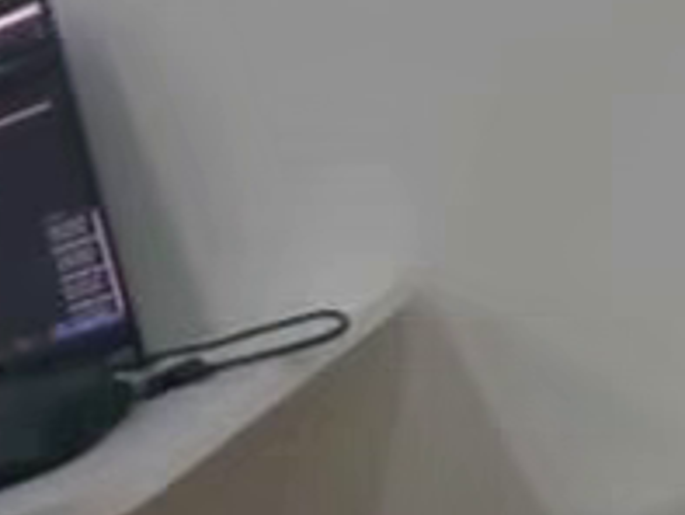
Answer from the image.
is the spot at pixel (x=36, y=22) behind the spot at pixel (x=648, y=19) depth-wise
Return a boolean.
True

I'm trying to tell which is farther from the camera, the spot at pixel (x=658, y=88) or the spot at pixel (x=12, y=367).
Seen from the camera, of the spot at pixel (x=658, y=88) and the spot at pixel (x=12, y=367) the further one is the spot at pixel (x=12, y=367).

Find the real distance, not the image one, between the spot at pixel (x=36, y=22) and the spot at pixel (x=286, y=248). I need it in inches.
Measured in 3D, the distance from the spot at pixel (x=36, y=22) to the spot at pixel (x=286, y=248) is 9 inches.

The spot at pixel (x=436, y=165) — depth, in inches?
The spot at pixel (x=436, y=165) lies at roughly 30 inches from the camera.

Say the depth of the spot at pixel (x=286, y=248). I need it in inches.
From the viewpoint of this photo, the spot at pixel (x=286, y=248) is 32 inches away.

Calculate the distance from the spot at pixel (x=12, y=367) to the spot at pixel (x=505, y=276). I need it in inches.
Measured point to point, the spot at pixel (x=12, y=367) and the spot at pixel (x=505, y=276) are 14 inches apart.

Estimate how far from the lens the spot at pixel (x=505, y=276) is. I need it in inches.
Looking through the camera, the spot at pixel (x=505, y=276) is about 30 inches away.

